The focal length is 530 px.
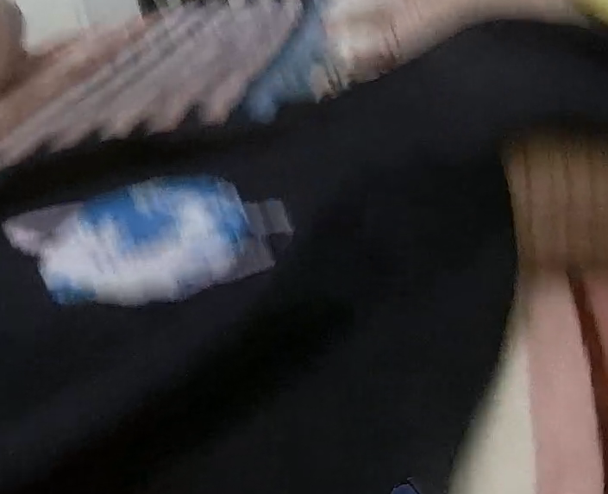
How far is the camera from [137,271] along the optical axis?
313mm

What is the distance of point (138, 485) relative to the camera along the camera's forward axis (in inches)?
7.59

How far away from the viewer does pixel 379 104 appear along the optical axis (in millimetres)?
346

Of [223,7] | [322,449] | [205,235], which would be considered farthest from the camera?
[223,7]

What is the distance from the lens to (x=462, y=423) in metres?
0.20

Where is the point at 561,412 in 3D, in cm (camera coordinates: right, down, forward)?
(11.1, 6.1, 19.4)

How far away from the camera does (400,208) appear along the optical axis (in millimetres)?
258

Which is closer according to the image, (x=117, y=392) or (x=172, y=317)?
(x=117, y=392)

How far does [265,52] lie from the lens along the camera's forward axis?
0.79m

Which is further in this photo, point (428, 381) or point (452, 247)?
point (452, 247)

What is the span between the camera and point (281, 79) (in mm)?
648

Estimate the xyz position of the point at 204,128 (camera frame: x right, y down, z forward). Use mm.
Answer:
(-83, -105, 453)

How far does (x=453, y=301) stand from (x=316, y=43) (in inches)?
25.94

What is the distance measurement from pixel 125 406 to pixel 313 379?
83 millimetres

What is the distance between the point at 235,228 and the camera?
0.34 m

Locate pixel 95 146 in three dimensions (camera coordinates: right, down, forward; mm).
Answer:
(-177, -92, 433)

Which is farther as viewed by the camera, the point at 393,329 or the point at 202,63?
the point at 202,63

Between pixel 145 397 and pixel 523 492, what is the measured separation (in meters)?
0.16

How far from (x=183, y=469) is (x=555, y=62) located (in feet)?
0.96

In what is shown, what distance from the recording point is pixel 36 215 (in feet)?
1.31

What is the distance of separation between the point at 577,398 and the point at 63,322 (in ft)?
0.87

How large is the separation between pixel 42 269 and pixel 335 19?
0.71 meters

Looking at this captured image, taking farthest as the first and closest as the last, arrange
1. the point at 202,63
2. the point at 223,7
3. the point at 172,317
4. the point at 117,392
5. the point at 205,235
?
the point at 223,7, the point at 202,63, the point at 205,235, the point at 172,317, the point at 117,392
